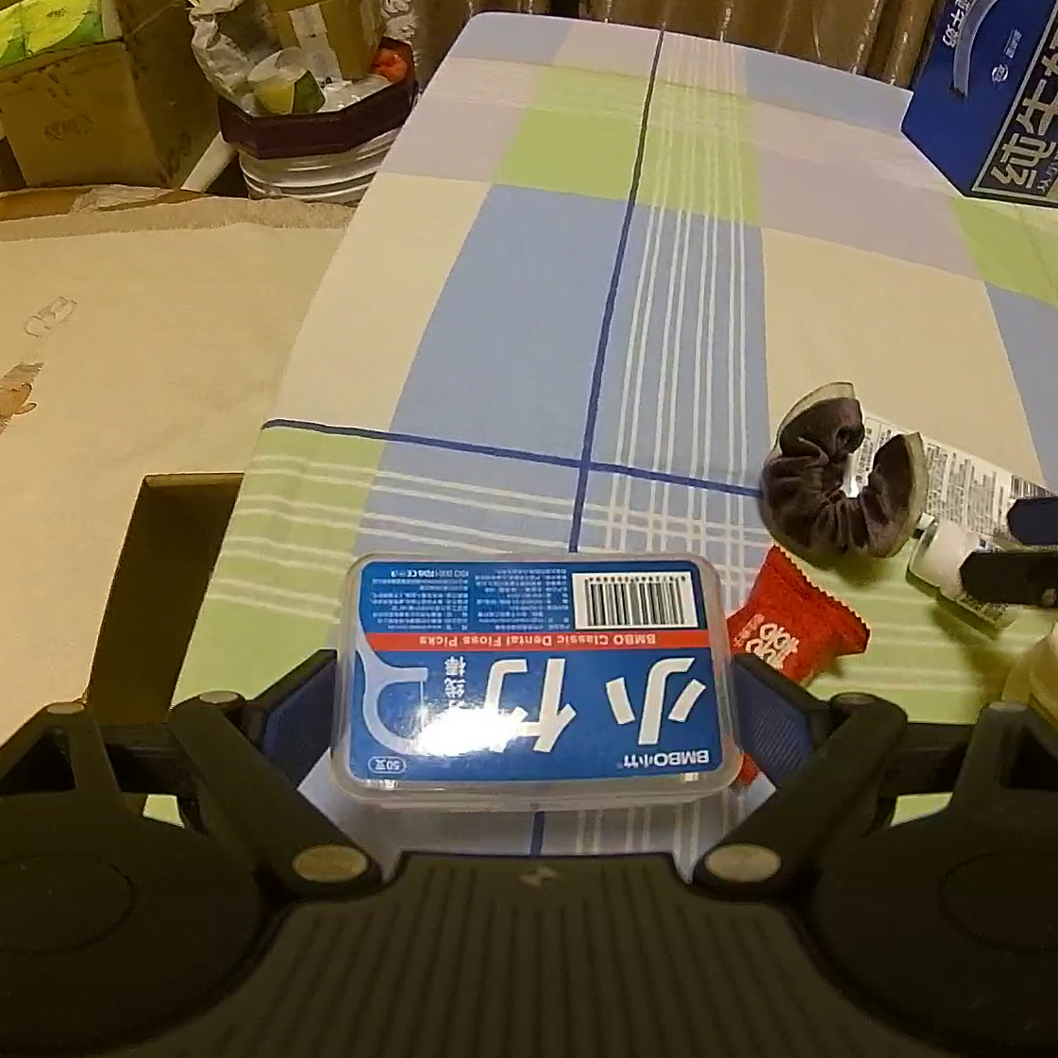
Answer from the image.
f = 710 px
### Measure longest side of the blue-and-white label at x=489, y=669. [inches] Just the number.
2.9

### Of the brown box at x=111, y=111 and the red snack packet at x=788, y=623, which sits deeper in the scene?
brown box

### How far from the camera would you say the blue-and-white label at x=489, y=669 is? [inches] Just the number.
5.4

